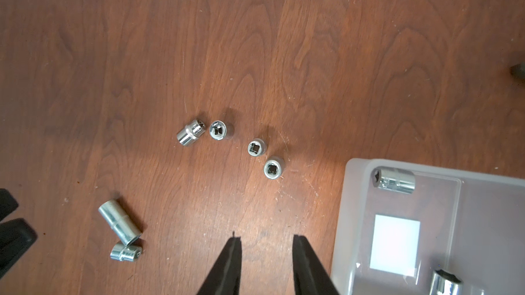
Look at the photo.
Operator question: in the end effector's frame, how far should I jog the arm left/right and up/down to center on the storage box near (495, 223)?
18.7 centimetres right / 4.3 centimetres down.
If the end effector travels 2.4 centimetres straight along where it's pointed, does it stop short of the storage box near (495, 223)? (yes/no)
Yes.
